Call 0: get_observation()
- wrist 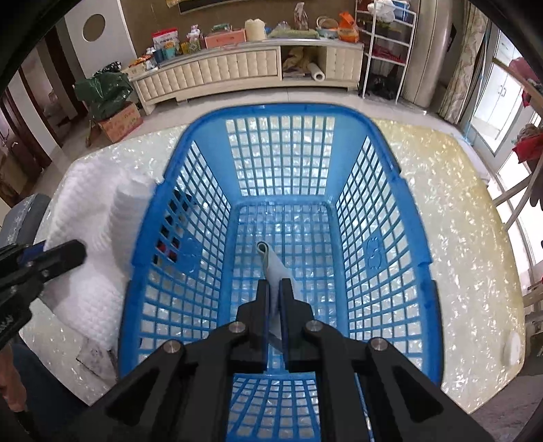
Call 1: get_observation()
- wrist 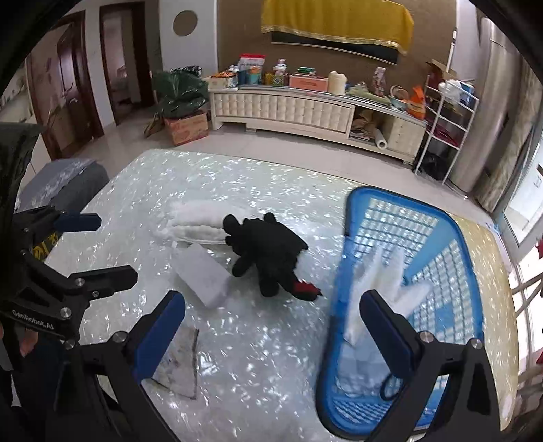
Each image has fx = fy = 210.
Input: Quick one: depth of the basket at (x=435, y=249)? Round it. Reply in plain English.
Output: The distance between the lens and the basket at (x=435, y=249) is 24 centimetres.
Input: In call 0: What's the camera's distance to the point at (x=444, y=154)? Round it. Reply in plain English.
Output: The estimated depth of the point at (x=444, y=154) from the camera is 32 centimetres.
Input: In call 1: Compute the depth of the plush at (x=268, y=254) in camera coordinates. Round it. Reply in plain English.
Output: From the lens, the plush at (x=268, y=254) is about 26 centimetres away.
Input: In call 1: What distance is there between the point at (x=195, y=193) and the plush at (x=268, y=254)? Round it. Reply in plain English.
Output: The distance of the point at (x=195, y=193) from the plush at (x=268, y=254) is about 25 centimetres.
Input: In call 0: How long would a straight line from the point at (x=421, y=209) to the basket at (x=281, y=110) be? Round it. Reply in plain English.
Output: Taking depth into account, the point at (x=421, y=209) and the basket at (x=281, y=110) are 24 centimetres apart.
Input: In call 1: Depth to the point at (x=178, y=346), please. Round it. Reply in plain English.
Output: The z-distance from the camera to the point at (x=178, y=346) is 21 centimetres.
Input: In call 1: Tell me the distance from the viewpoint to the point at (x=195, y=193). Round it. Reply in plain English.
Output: Measured from the camera, the point at (x=195, y=193) is 42 centimetres away.
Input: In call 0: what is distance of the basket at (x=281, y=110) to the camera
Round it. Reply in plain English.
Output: Seen from the camera, the basket at (x=281, y=110) lies at a depth of 18 centimetres.
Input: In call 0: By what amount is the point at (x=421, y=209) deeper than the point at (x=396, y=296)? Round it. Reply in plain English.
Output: Relative to the camera, the point at (x=421, y=209) is deeper than the point at (x=396, y=296) by 14 centimetres.
